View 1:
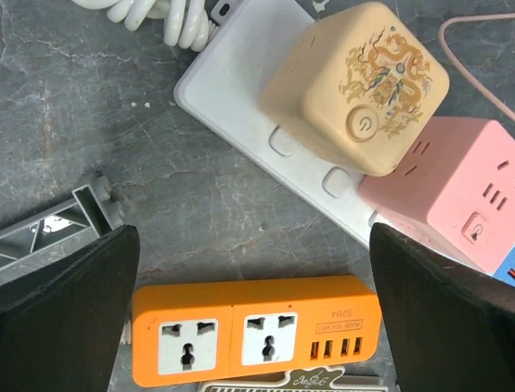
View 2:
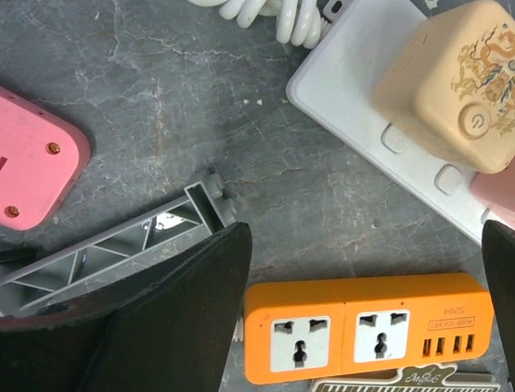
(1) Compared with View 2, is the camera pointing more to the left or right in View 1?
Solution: right
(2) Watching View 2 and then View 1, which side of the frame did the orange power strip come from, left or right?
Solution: right
